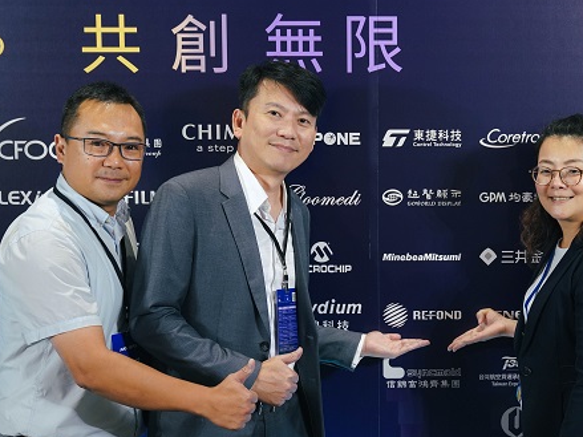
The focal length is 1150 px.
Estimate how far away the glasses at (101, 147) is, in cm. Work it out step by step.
Endpoints: (66, 139), (146, 146)
Real size ≈ 15.9 cm
Size in pixels = sqrt((146 - 66)^2 + (146 - 139)^2) = 80 px
Distance from the camera = focal length * real size / size in pixels = 1150 * 15.9 / 80 = 228.6 cm
